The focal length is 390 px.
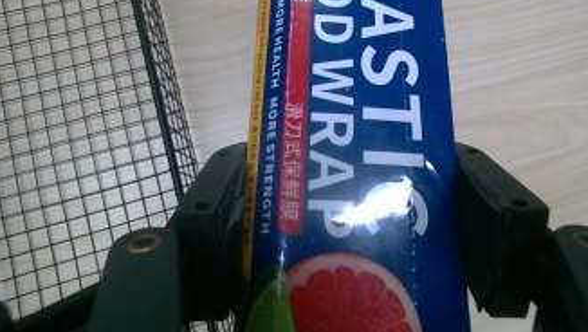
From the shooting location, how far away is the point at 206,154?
0.905 feet

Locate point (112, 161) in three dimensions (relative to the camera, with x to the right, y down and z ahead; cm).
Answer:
(-12.4, -0.3, 27.3)

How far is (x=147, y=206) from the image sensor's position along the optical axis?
0.27 meters

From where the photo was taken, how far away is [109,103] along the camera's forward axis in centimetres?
27.7

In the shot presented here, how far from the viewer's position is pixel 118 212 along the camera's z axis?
270 mm

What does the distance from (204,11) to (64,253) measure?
0.19m

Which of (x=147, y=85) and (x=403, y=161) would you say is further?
(x=147, y=85)

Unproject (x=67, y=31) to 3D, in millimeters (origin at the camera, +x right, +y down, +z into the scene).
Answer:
(-163, -97, 281)

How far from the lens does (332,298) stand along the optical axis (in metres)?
0.07

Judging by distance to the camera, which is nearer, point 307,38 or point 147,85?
point 307,38

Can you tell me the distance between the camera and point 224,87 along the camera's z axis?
0.28 metres

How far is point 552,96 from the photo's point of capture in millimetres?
286

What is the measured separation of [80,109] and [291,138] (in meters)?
0.24

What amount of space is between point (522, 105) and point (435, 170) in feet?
0.82

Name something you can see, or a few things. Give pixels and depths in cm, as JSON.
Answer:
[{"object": "long wrap box", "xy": [358, 110], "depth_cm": 8.5}]

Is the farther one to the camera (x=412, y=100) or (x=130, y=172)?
(x=130, y=172)

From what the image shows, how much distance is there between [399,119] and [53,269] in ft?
0.88

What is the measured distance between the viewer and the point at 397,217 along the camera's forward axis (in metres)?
0.08
